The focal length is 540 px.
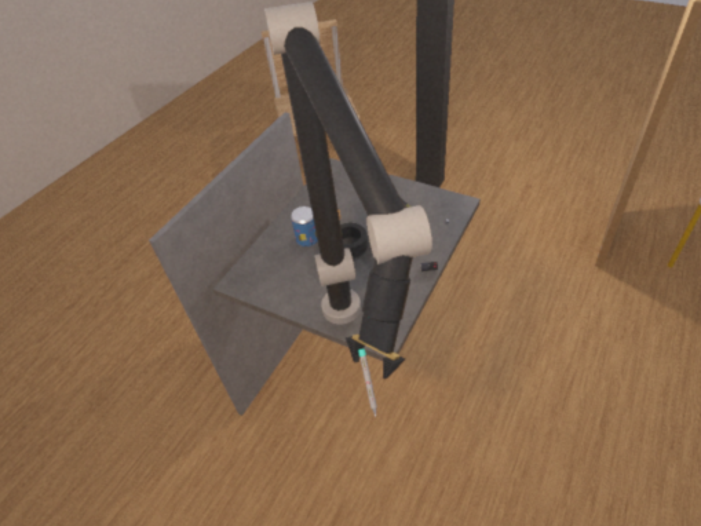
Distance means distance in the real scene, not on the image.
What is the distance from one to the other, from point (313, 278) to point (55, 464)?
151.6cm

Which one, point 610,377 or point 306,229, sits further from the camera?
point 610,377

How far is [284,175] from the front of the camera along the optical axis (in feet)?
6.87

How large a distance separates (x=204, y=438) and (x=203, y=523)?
349mm

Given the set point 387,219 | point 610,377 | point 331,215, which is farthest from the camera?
point 610,377

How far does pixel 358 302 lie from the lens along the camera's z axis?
151.7 centimetres

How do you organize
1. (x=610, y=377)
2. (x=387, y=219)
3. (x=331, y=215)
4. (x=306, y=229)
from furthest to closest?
(x=610, y=377), (x=306, y=229), (x=331, y=215), (x=387, y=219)

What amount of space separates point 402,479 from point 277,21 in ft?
5.73

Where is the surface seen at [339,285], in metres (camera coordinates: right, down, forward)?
(-0.028, 0.059, 1.423)

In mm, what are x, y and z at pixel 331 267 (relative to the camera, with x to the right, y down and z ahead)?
(-48, 12, 1373)

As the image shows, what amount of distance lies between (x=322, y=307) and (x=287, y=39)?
735 millimetres

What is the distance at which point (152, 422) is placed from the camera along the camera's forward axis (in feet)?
7.88

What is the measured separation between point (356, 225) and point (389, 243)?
0.85 meters

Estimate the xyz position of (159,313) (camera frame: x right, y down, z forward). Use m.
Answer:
(-0.971, 0.255, 2.814)

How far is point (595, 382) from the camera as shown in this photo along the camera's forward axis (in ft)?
7.62

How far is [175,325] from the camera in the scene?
9.022ft

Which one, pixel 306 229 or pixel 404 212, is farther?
pixel 306 229

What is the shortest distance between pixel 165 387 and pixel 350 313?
4.554 ft

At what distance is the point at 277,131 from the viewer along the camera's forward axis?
1964mm

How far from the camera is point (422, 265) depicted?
160.1 centimetres

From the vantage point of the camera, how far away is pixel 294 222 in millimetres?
1662

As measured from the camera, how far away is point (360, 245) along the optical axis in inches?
65.12
